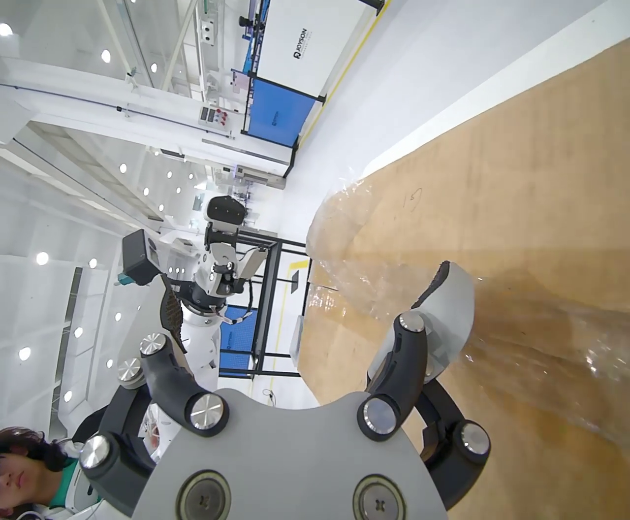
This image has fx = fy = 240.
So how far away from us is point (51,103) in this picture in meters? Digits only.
3.04
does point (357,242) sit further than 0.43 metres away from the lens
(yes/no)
No
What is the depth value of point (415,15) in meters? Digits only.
1.52
